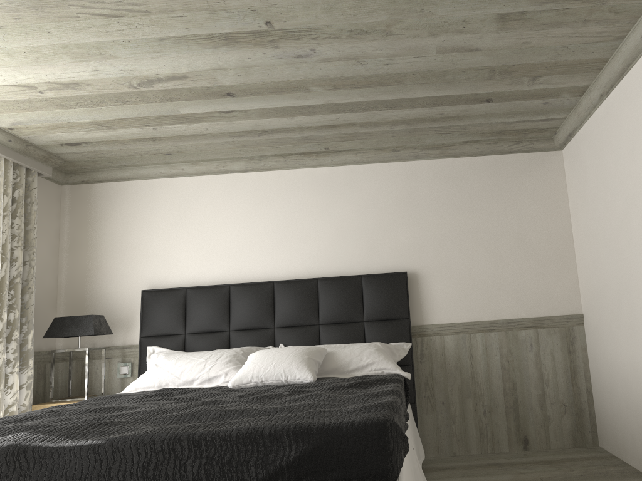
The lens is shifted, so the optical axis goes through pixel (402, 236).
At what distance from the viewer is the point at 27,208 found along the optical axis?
4550 millimetres

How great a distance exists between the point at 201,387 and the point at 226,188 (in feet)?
6.74

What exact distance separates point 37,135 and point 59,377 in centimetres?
218

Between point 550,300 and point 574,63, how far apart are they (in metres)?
2.19

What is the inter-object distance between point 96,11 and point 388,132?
95.4 inches

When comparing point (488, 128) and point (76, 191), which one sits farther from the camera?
point (76, 191)

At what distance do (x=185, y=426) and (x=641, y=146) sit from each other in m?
3.06

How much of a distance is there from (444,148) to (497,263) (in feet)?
3.86

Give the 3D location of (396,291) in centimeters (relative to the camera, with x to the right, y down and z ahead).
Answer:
(-6, 49, 489)

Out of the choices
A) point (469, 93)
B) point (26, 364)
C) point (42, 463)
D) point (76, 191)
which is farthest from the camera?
point (76, 191)

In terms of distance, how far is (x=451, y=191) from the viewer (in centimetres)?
517

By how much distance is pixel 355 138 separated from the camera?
4788 mm

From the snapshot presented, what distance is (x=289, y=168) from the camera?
17.1 ft

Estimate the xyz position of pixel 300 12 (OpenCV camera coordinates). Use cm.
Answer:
(-54, -118, 289)

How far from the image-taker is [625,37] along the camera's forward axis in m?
3.38

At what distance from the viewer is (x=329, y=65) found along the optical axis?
347 cm

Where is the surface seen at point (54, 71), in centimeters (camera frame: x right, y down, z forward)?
(-210, -100, 330)

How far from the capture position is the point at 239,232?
5.13 m

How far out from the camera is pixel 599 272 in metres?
4.46

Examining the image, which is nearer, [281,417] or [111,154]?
[281,417]

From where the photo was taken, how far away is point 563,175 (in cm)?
519

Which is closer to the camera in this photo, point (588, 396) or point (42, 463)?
point (42, 463)

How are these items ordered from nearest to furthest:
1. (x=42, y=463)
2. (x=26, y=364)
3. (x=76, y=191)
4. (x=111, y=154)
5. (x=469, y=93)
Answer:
(x=42, y=463), (x=469, y=93), (x=26, y=364), (x=111, y=154), (x=76, y=191)
